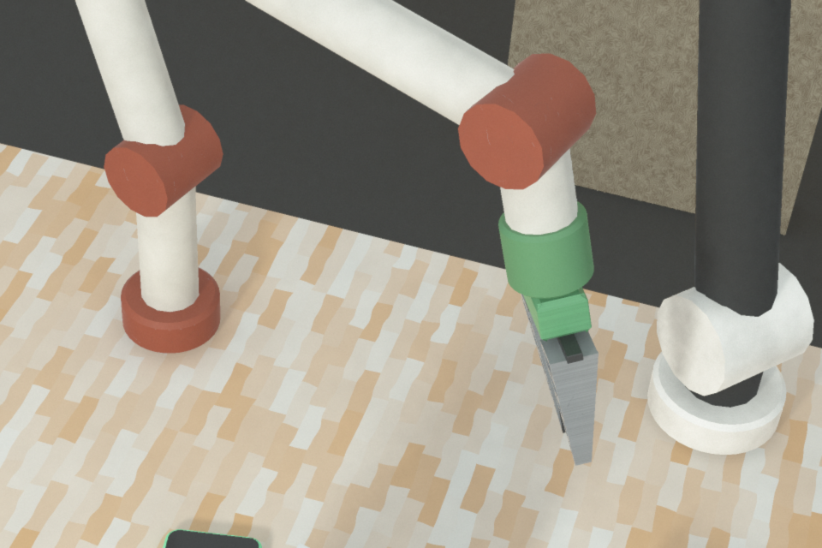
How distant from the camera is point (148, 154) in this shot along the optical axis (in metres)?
1.255

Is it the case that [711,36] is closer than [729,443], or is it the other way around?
[711,36]

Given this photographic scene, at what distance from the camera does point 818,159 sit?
3.112 meters

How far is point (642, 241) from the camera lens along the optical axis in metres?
2.913

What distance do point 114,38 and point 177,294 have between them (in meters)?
0.238

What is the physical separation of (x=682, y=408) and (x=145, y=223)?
444mm

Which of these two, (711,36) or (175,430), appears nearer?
(711,36)

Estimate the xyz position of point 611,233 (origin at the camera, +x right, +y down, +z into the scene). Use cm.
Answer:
(34.7, -7.0, 292.5)

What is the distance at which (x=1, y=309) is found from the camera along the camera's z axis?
141.3 centimetres

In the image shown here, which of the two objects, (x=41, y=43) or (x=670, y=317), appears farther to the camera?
(x=41, y=43)

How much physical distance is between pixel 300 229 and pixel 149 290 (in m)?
0.191

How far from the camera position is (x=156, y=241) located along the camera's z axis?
4.337 feet

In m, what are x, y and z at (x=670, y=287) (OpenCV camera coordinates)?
(0.433, 0.022, 2.833)

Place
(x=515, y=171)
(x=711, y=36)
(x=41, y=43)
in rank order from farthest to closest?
(x=41, y=43) > (x=711, y=36) > (x=515, y=171)

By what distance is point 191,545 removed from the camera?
1235mm

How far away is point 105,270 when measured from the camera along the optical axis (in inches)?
57.29

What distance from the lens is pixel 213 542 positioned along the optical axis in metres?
1.239

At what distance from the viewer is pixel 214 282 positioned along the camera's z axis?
1403mm

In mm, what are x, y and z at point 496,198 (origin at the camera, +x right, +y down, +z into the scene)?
(150, -133, 2975)

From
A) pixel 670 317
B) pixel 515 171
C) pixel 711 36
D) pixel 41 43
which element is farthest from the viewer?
pixel 41 43

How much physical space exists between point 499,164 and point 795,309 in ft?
1.147

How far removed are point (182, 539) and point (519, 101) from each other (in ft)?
1.420

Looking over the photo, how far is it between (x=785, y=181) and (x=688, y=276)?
0.231 m
